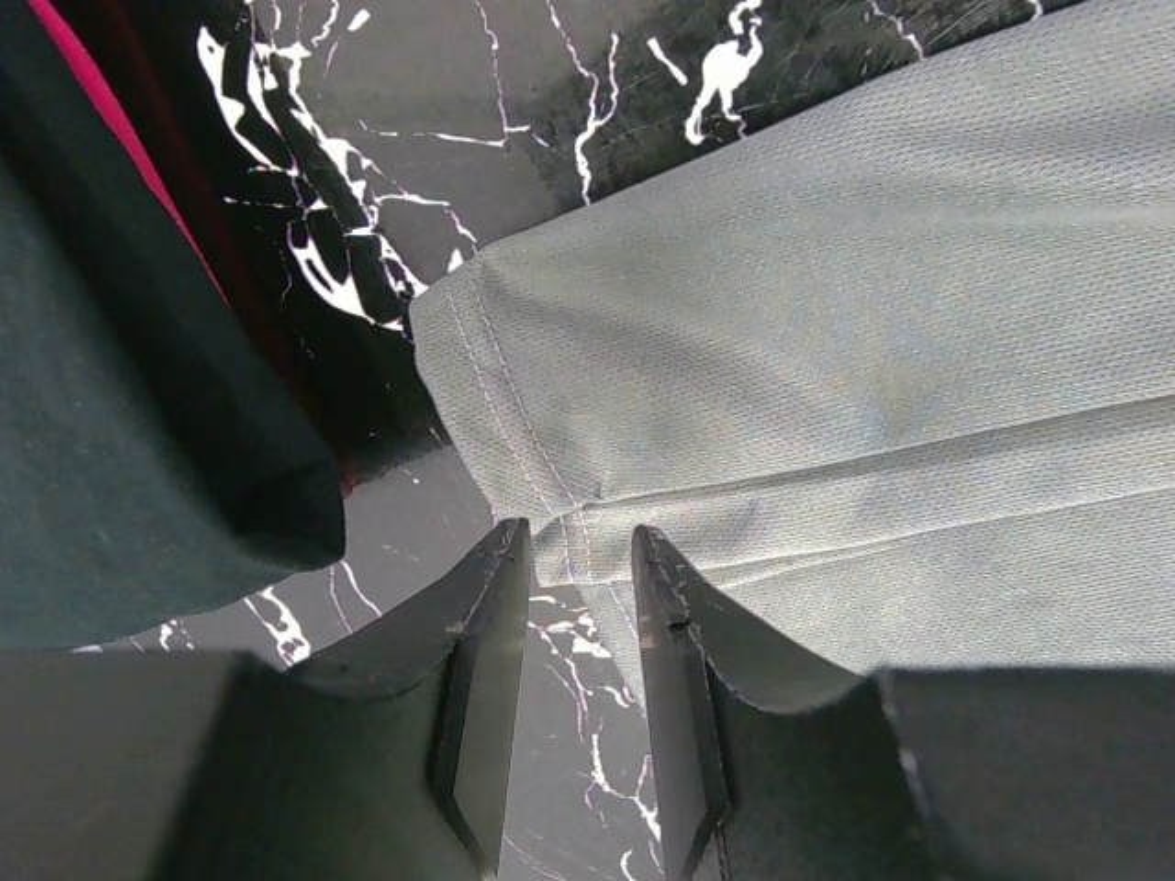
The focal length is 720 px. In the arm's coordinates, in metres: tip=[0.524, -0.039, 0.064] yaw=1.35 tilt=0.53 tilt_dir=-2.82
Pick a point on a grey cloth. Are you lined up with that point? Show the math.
Grey cloth: pixel (858, 353)
Going straight down, the gripper lands at: (619, 476)
Gap right in the picture ≈ 0.051 m
Gap up in the picture ≈ 0.034 m
Picture right, in the arm's axes = (cos(yaw), sin(yaw)) = (cos(1.35), sin(1.35)) = (0.219, 0.976)
Picture up, in the arm's axes = (-sin(yaw), cos(yaw)) = (-0.976, 0.219)
Move = gap right · picture right + gap up · picture up = 0.051 · (0.219, 0.976) + 0.034 · (-0.976, 0.219) = (-0.022, 0.057) m
Goal = tip + move = (0.524, -0.039) + (-0.022, 0.057) = (0.502, 0.018) m
Length of the move = √((-0.022)² + 0.057²) = 0.061 m
Lined up (within 0.02 m)? 0.061 ≥ 0.02, so no
